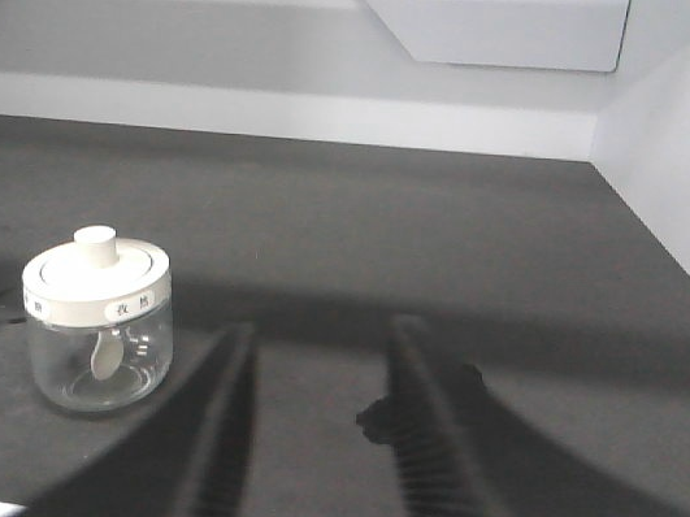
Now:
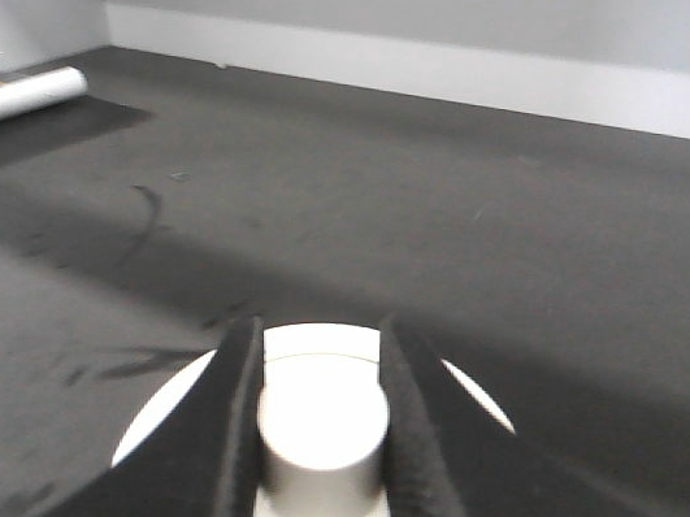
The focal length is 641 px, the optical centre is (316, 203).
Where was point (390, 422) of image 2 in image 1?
moved
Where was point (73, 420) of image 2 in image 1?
out of view
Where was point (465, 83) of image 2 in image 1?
[199, 113]
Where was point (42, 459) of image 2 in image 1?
out of view
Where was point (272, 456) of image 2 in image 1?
moved
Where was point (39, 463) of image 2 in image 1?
out of view
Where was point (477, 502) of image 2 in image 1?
on the gripper
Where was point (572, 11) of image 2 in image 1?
[273, 49]
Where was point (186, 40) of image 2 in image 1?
out of view
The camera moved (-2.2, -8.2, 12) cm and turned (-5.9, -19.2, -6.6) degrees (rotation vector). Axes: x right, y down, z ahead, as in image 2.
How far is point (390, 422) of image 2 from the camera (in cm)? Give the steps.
In image 1: it moved, so can't triangulate
Depth by eye ≈ 9.9 cm
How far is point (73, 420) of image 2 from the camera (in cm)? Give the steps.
In image 1: out of view, so can't triangulate
Depth by eye ≈ 35.5 cm
